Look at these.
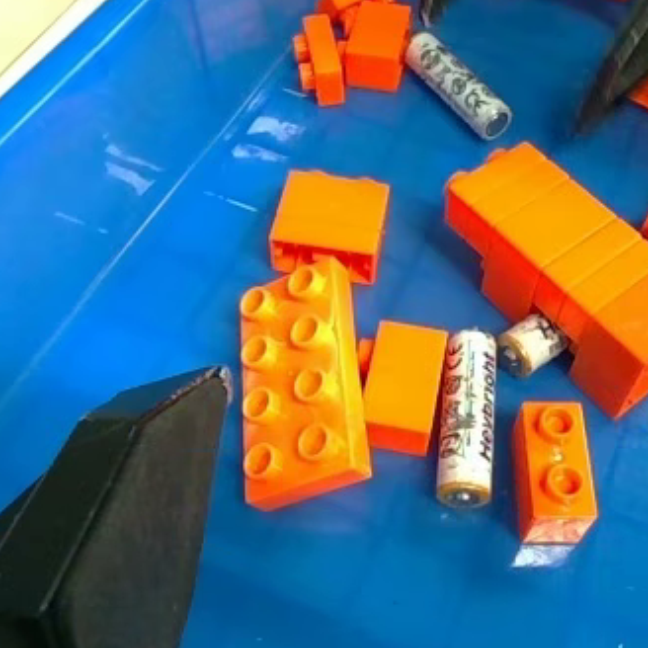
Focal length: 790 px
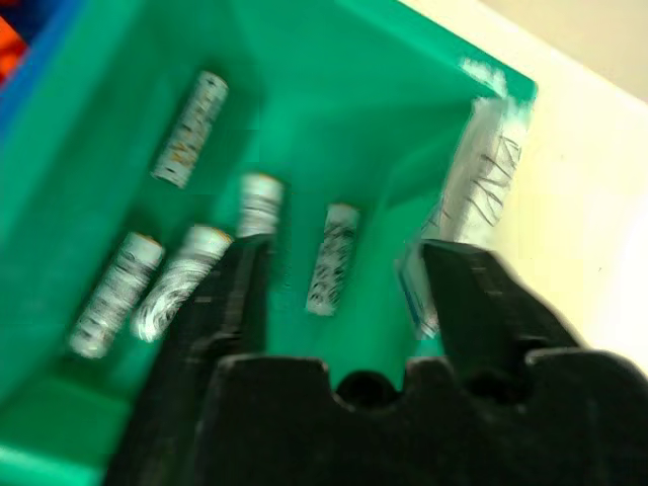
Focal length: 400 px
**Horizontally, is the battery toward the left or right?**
left

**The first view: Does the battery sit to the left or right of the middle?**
right

